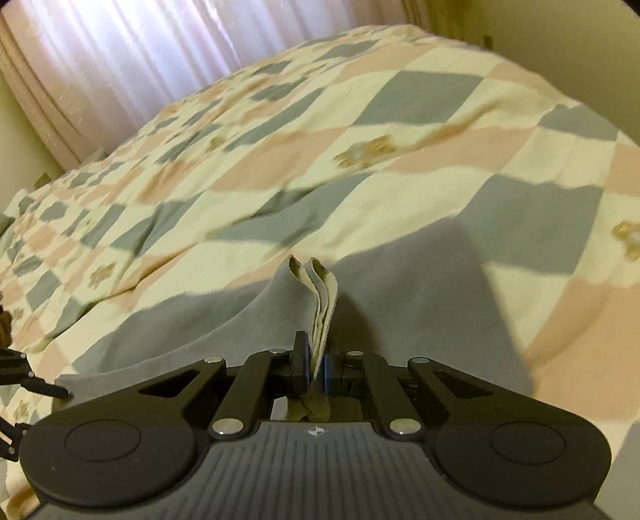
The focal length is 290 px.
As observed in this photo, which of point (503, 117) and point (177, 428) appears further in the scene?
point (503, 117)

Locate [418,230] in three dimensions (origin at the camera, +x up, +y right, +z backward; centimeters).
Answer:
(3.2, 8.7, -24.3)

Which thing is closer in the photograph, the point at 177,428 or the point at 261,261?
the point at 177,428

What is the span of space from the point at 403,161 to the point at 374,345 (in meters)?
0.23

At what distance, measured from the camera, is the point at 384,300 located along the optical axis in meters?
0.21

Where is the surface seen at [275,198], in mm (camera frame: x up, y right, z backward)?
(91, -54, -380)

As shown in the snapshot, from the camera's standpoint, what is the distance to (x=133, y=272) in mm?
395

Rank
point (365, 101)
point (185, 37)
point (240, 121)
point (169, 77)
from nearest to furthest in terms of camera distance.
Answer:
1. point (365, 101)
2. point (240, 121)
3. point (185, 37)
4. point (169, 77)

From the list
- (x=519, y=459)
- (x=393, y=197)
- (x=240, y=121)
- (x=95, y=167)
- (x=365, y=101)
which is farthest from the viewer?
(x=95, y=167)

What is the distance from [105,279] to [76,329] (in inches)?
3.99

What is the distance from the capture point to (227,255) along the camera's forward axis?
12.67 inches

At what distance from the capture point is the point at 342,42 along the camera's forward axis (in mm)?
804

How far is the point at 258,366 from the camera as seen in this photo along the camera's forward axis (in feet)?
0.28

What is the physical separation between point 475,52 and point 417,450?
2.027ft

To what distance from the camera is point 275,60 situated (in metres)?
0.90

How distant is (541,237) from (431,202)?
0.11 m

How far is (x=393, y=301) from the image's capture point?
8.24 inches

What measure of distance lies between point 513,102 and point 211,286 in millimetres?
485

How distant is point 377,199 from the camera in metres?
0.30

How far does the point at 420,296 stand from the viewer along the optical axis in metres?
0.21

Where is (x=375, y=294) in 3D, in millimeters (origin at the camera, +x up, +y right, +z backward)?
(-19, 42, -215)

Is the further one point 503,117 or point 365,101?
point 365,101

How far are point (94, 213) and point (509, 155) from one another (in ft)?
3.00
